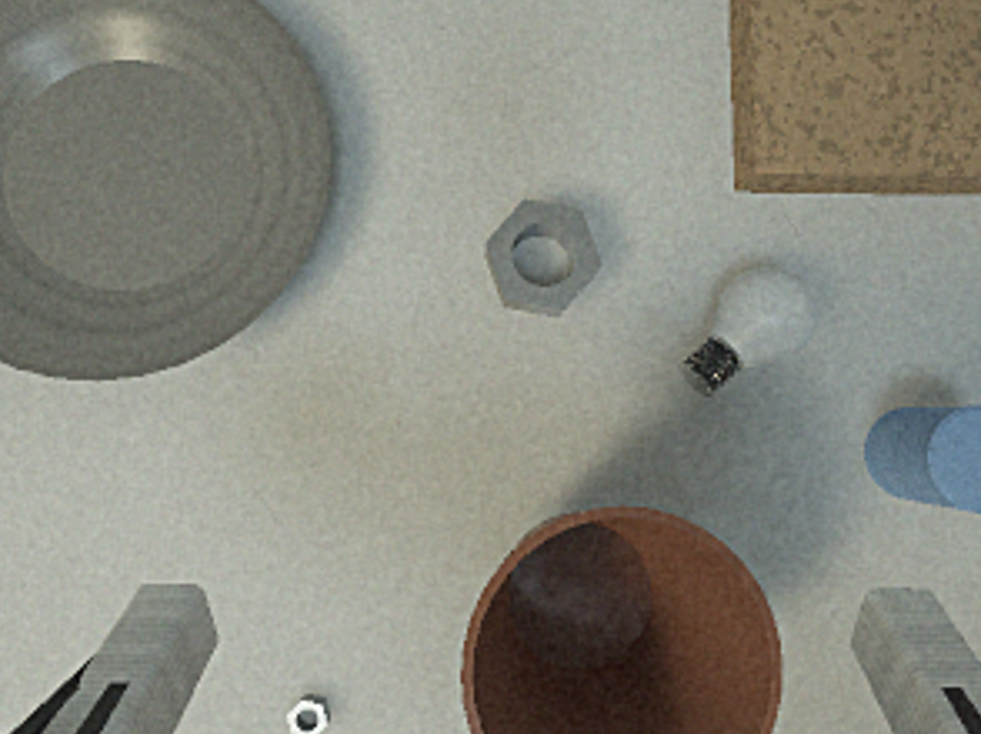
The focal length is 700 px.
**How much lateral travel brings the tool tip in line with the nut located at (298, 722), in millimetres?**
84 mm left or so.

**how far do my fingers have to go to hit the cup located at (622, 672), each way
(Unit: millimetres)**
Move the gripper 34 mm right, 131 mm down and 93 mm forward.

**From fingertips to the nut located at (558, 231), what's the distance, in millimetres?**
About 179 mm from the nut located at (558, 231).

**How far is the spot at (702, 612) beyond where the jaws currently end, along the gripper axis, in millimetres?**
Approximately 83 mm.

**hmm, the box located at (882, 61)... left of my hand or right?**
Right!

